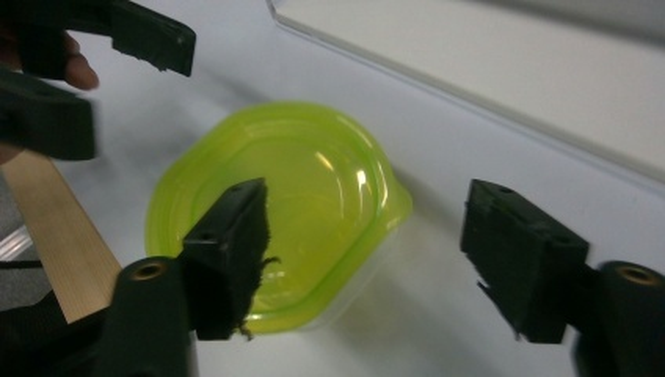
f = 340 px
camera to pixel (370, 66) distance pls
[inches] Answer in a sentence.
The z-distance from the camera to pixel (370, 66) is 10.3 in.
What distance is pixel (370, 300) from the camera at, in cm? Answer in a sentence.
From where the picture was taken, pixel (370, 300) is about 17.3 cm away.
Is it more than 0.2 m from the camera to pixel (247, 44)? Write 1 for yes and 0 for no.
1
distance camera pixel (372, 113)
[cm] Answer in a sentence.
Pixel (372, 113) sits 23.7 cm from the camera.
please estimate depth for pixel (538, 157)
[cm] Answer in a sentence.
Pixel (538, 157) lies at roughly 19.5 cm from the camera.
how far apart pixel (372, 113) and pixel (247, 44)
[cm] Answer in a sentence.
Between pixel (372, 113) and pixel (247, 44), the distance is 15.0 cm.
